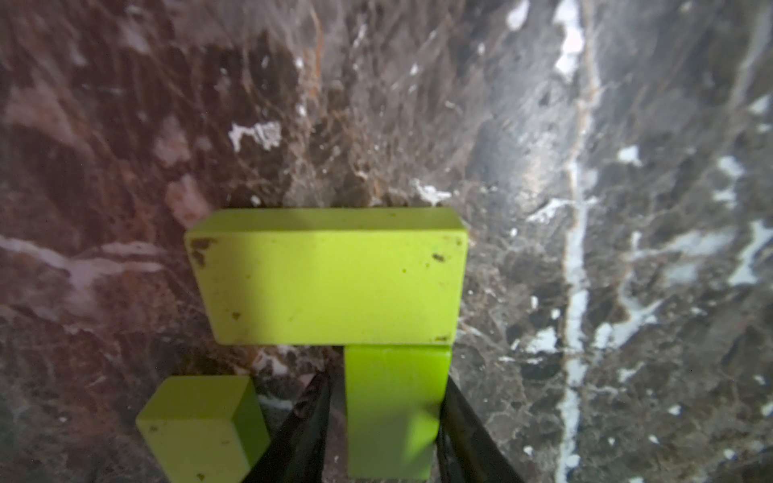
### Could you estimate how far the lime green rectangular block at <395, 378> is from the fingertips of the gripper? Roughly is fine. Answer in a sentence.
From the end effector fingertips to the lime green rectangular block at <395, 378> it is 1 in.

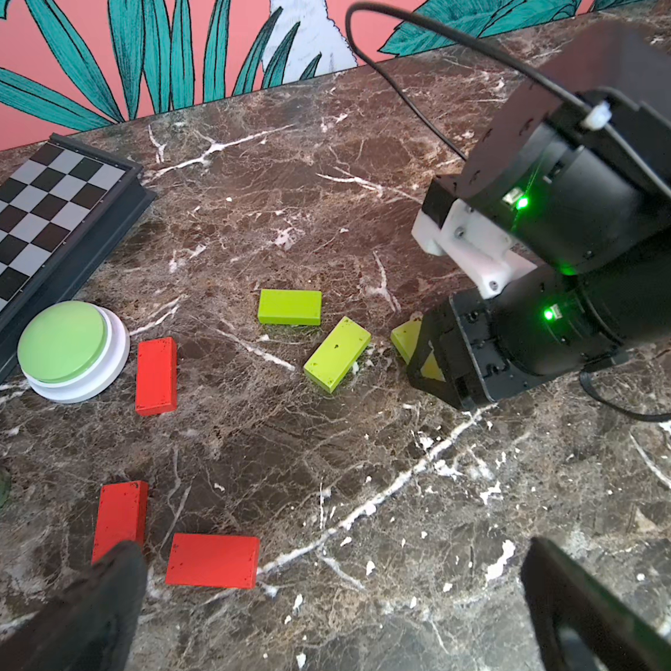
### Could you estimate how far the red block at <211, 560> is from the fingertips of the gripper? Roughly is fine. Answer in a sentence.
From the end effector fingertips to the red block at <211, 560> it is 8 in.

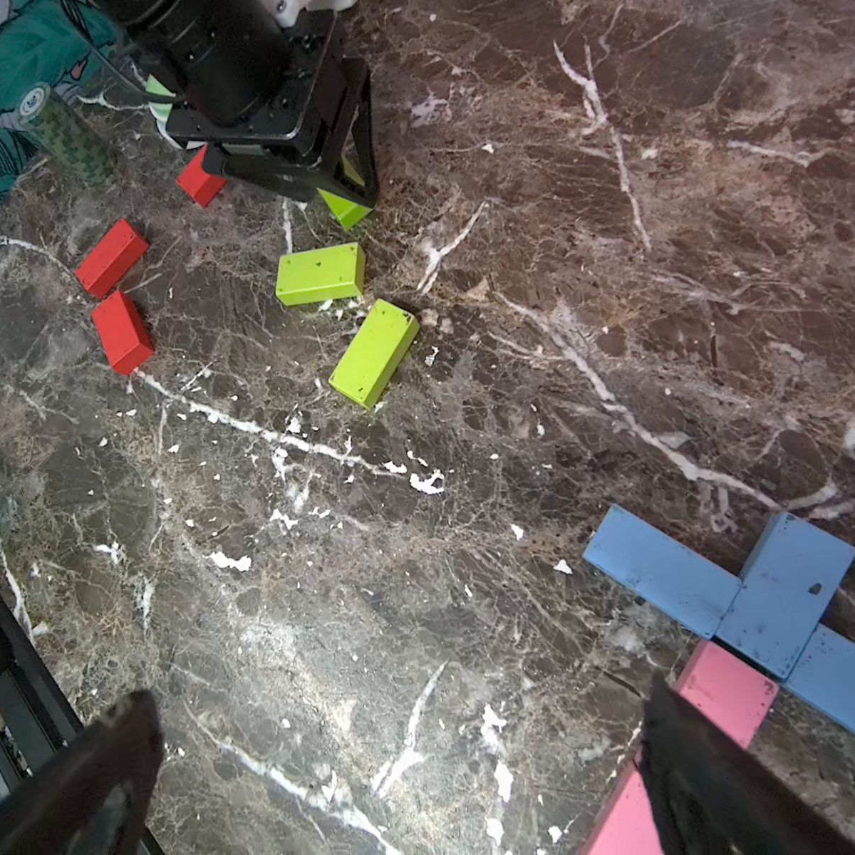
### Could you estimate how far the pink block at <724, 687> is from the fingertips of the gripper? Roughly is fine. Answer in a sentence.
From the end effector fingertips to the pink block at <724, 687> it is 7 in.

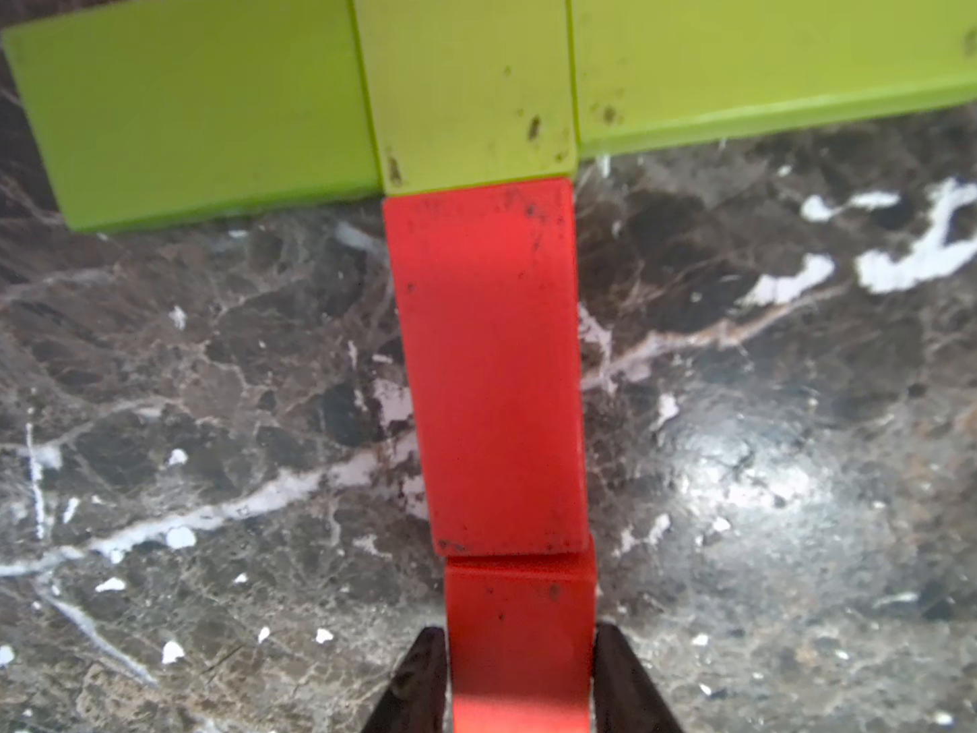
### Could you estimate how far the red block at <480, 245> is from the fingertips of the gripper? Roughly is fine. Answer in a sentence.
From the end effector fingertips to the red block at <480, 245> it is 3 in.

